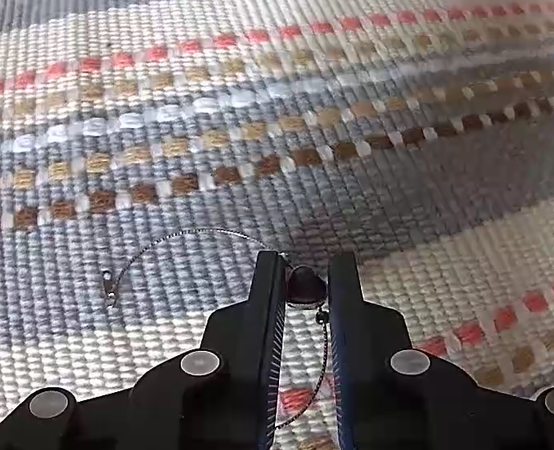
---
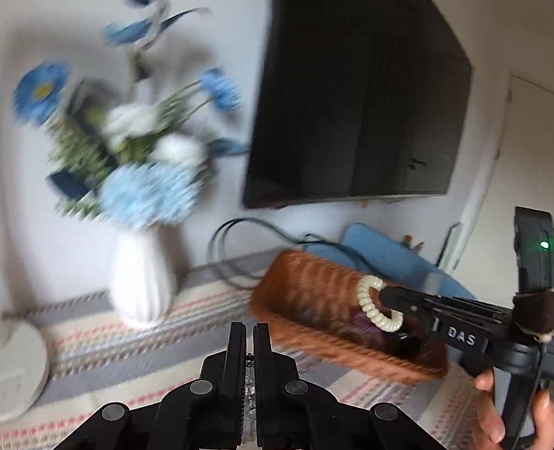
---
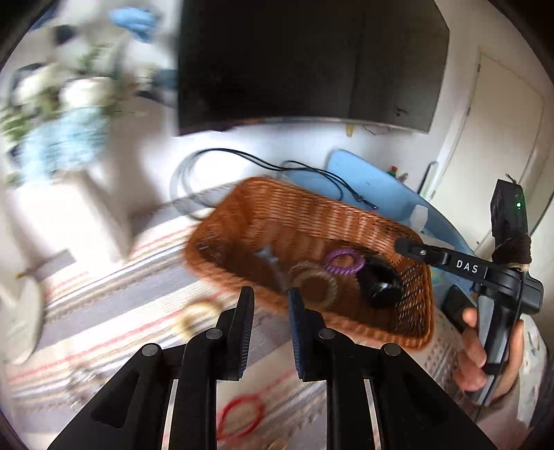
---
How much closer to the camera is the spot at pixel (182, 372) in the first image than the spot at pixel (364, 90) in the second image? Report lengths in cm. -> 35.3 cm
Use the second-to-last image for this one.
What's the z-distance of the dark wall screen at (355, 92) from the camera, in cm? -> approximately 42.0 cm
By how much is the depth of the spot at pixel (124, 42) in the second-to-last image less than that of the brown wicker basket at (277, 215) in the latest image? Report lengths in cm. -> 13.1 cm
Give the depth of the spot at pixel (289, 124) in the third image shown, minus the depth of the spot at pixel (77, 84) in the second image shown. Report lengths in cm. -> 18.7 cm
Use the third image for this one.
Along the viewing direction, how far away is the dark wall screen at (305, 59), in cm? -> approximately 21.3 cm
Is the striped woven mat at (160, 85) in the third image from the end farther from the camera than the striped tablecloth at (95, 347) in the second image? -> no
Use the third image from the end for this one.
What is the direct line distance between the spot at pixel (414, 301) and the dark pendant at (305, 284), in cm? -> approximately 3.4 cm
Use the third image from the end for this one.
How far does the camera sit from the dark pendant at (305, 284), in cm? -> approximately 12.9 cm
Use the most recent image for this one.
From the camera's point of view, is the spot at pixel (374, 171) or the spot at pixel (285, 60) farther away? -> the spot at pixel (374, 171)
